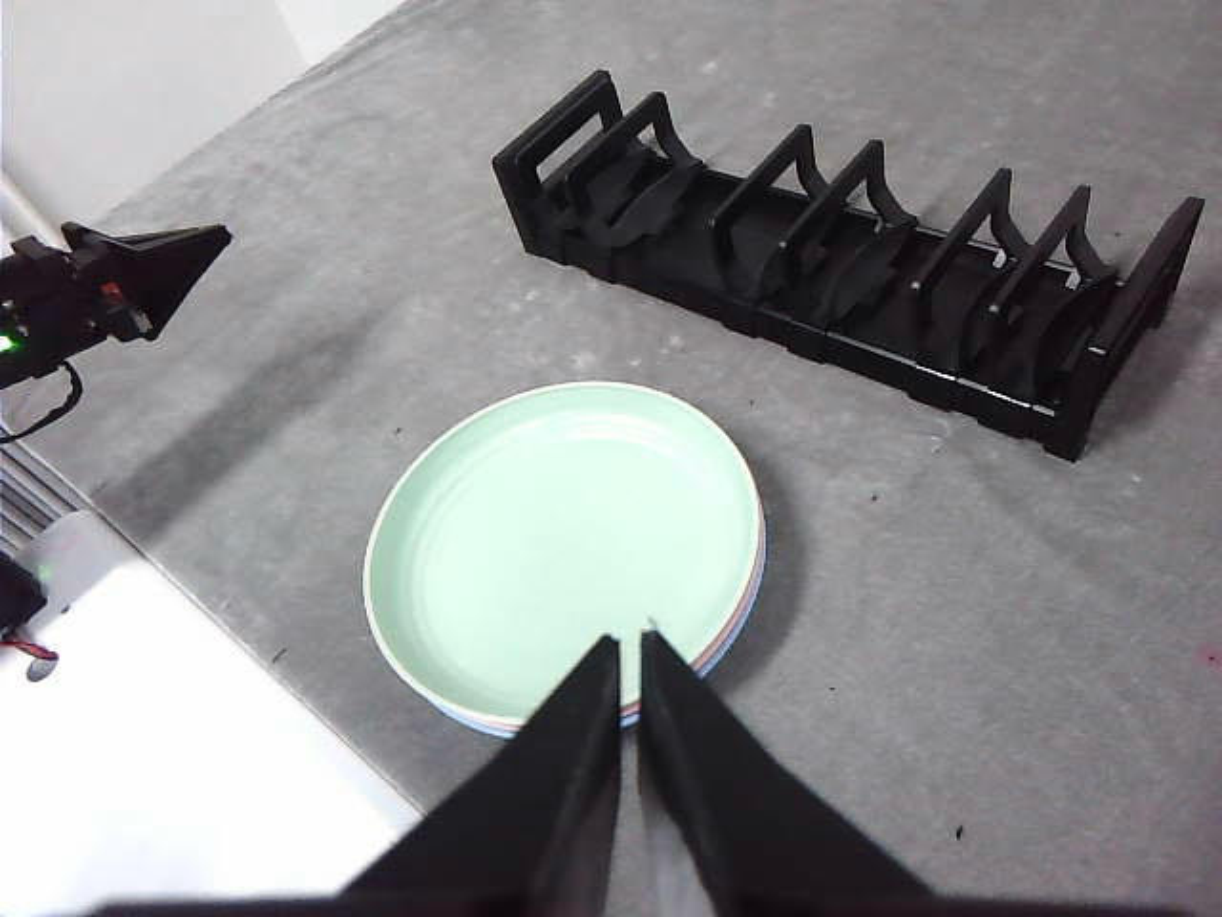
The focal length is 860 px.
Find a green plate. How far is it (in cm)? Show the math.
Position in the image: (564, 543)
Edges: (363, 581), (764, 533)
Size in pixels = √((764 − 363)² + (581 − 533)²) = 404 px
Actual size ≈ 20.3 cm
Distance = focal length × actual size ÷ size in pixels = 860 × 20.3 ÷ 404 = 43.2 cm
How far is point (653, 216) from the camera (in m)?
0.602
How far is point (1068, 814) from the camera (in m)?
0.340
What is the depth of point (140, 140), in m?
1.442
